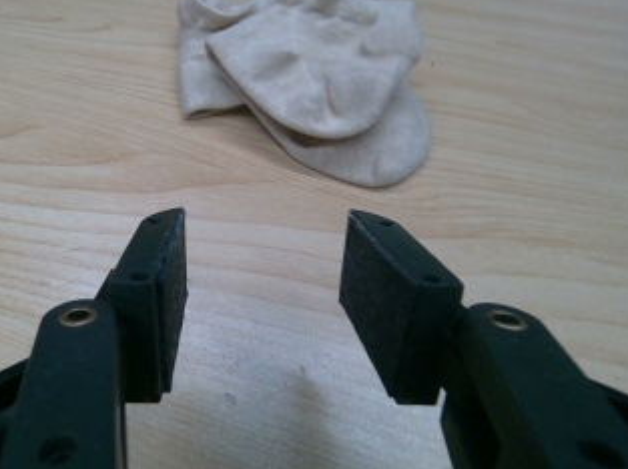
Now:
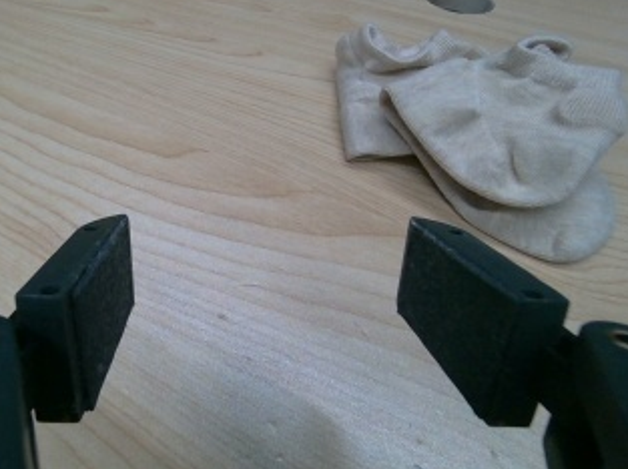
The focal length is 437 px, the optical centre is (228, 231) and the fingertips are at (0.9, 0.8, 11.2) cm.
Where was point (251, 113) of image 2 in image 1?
[92, 84]
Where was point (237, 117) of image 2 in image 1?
[77, 90]
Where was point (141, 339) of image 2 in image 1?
out of view
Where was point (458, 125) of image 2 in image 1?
[277, 68]
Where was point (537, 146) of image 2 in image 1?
[347, 79]
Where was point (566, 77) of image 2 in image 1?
[368, 11]
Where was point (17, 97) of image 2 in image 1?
out of view
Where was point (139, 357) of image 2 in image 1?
out of view
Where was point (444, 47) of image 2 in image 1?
out of view
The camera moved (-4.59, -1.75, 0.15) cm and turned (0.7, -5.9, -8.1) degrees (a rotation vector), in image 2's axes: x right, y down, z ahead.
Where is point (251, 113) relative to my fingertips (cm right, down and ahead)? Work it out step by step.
Same point in image 1: (92, 84)
Lens distortion: small
Corrected for the turn = (92, 84) rotated by (-0.7, 5.9, 8.1) degrees = (161, 79)
Parallax in x = 161 − 251 = -90 px
Pixels from centre = 161 − 228 = -67 px
Depth = (focal length × move right − pixels from centre × move ahead) ÷ parallax = (437 × (-4.59) − (-67) × 0.15) ÷ (-90) = (-2005.83 − (-10.05)) ÷ (-90) = -1995.78 ÷ (-90) = 22.2 cm
Right of the camera = (x − centre x) × depth ÷ focal length = (251 − 228) × 22.2 ÷ 437 = 1.2 cm
Down from the camera = (y − centre y) × depth ÷ focal length = (113 − 231) × 22.2 ÷ 437 = -6.0 cm
Offset = (right, down, depth) − fingertips = (1.2, -6.0, 22.2) − (0.9, 0.8, 11.2) = (0.3, -6.8, 11.0) cm
Between the fingers? no
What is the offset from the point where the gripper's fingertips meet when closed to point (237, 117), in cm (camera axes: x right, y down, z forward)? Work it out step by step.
Same point in image 1: (77, 90)
Lens distortion: small
Corrected for the turn = (77, 90) rotated by (-0.7, 5.9, 8.1) degrees = (146, 83)
Parallax in x = 146 − 237 = -91 px
Pixels from centre = 146 − 228 = -82 px
Depth = (focal length × move right − pixels from centre × move ahead) ÷ parallax = (437 × (-4.59) − (-82) × 0.15) ÷ (-91) = (-2005.83 − (-12.3)) ÷ (-91) = -1993.53 ÷ (-91) = 21.9 cm
Right of the camera = (x − centre x) × depth ÷ focal length = (237 − 228) × 21.9 ÷ 437 = 0.5 cm
Down from the camera = (y − centre y) × depth ÷ focal length = (117 − 231) × 21.9 ÷ 437 = -5.7 cm
Offset = (right, down, depth) − fingertips = (0.5, -5.7, 21.9) − (0.9, 0.8, 11.2) = (-0.4, -6.5, 10.7) cm
Between the fingers? no
